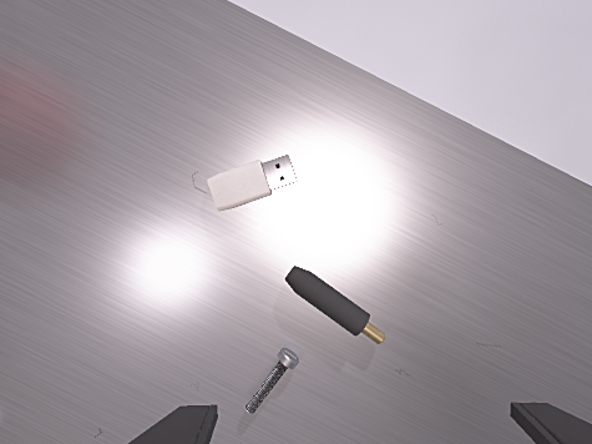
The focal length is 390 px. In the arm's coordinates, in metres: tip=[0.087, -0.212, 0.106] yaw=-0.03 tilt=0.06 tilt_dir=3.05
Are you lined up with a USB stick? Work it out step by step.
USB stick: at (251, 182)
Spot straight below the gripper: (347, 327)
Gap right in the picture ≈ -0.042 m
Gap up in the picture ≈ 0.063 m
Picture right, in the arm's axes = (cos(yaw), sin(yaw)) = (cos(-0.03), sin(-0.03)) = (1.000, -0.030)
Picture up, in the arm's axes = (-sin(yaw), cos(yaw)) = (0.030, 1.000)
Move = gap right × picture right + gap up × picture up = -0.042 × (1.000, -0.030) + 0.063 × (0.030, 1.000) = (-0.040, 0.064) m
Target = tip + move = (0.087, -0.212) + (-0.040, 0.064) = (0.047, -0.148) m
Length of the move = √((-0.040)² + 0.064²) = 0.075 m
Lined up (within 0.02 m)? 0.075 ≥ 0.02, so no
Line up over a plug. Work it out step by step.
Plug: at (333, 303)
Spot straight below the gripper: (347, 327)
Gap right in the picture ≈ -0.007 m
Gap up in the picture ≈ 0.014 m
Picture right, in the arm's axes = (cos(yaw), sin(yaw)) = (cos(-0.03), sin(-0.03)) = (1.000, -0.030)
Picture up, in the arm's axes = (-sin(yaw), cos(yaw)) = (0.030, 1.000)
Move = gap right × picture right + gap up × picture up = -0.007 × (1.000, -0.030) + 0.014 × (0.030, 1.000) = (-0.007, 0.014) m
Target = tip + move = (0.087, -0.212) + (-0.007, 0.014) = (0.080, -0.198) m
Length of the move = √((-0.007)² + 0.014²) = 0.016 m
Lined up before the move (within 0.02 m)? 0.016 < 0.02, so yes
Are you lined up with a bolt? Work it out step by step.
Bolt: at (273, 378)
Spot straight below the gripper: (347, 327)
Gap right in the picture ≈ -0.032 m
Gap up in the picture ≈ -0.021 m
Picture right, in the arm's axes = (cos(yaw), sin(yaw)) = (cos(-0.03), sin(-0.03)) = (1.000, -0.030)
Picture up, in the arm's axes = (-sin(yaw), cos(yaw)) = (0.030, 1.000)
Move = gap right × picture right + gap up × picture up = -0.032 × (1.000, -0.030) + (-0.021) × (0.030, 1.000) = (-0.033, -0.020) m
Target = tip + move = (0.087, -0.212) + (-0.033, -0.020) = (0.054, -0.232) m
Length of the move = √((-0.033)² + (-0.020)²) = 0.039 m
Lined up (within 0.02 m)? 0.039 ≥ 0.02, so no
